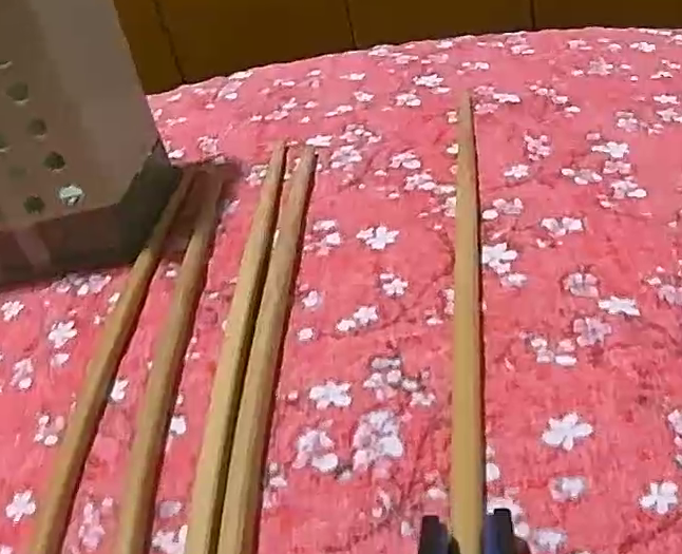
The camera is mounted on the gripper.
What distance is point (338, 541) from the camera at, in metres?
0.131m
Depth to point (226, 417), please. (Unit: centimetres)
16.0cm
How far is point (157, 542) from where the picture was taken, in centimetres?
14.1cm
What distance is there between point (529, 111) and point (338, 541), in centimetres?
19.1cm
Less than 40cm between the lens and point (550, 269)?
Yes
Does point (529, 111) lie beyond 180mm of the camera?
Yes
